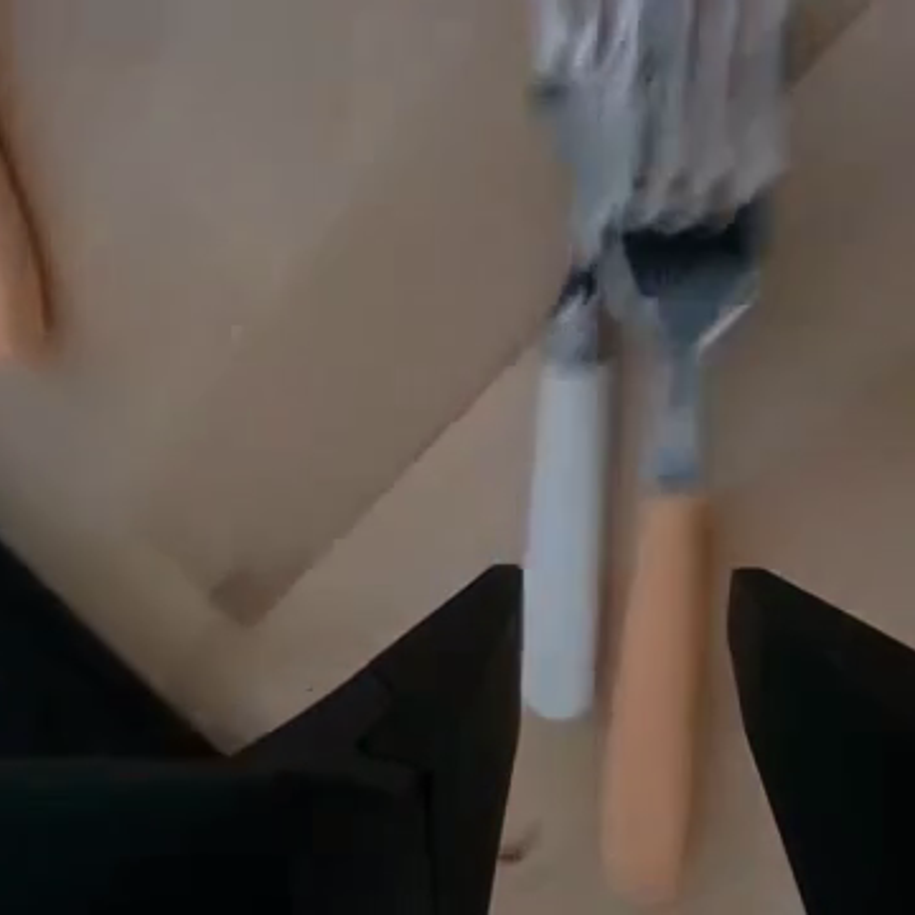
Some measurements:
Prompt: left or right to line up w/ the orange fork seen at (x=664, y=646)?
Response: right

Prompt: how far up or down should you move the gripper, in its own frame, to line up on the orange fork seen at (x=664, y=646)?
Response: 0.043 m down

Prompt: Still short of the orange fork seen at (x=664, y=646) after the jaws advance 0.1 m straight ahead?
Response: nope

